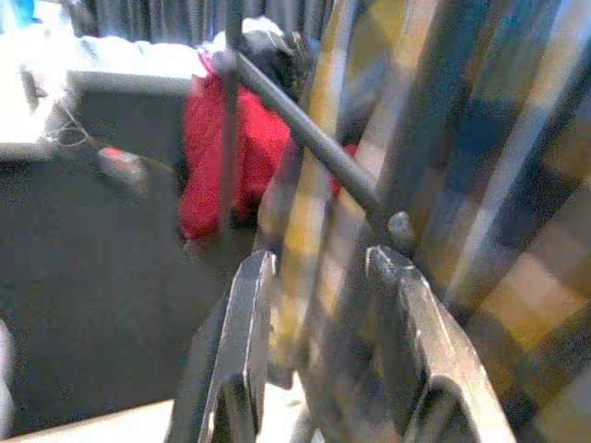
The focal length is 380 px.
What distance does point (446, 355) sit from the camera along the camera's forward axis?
7.0 centimetres

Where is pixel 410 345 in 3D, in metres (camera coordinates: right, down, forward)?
(0.021, 0.024, 0.075)

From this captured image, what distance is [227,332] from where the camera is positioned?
7.6cm

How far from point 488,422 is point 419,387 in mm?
13

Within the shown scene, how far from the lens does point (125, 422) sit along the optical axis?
863 millimetres

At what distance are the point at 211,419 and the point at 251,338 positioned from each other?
0.02 meters

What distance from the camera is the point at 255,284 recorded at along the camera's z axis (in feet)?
0.29

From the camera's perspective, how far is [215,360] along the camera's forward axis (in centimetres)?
7.1

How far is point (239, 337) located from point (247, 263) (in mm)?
25

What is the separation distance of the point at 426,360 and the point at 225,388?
3.7 cm

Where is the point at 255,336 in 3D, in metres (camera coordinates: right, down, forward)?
(-0.009, 0.023, 0.076)

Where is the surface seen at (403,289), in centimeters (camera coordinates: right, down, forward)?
(2.3, 1.5, 8.5)

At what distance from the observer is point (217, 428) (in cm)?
6.4

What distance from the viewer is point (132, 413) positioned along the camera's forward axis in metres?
0.88

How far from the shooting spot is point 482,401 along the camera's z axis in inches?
2.44

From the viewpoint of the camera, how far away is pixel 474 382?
0.07 m
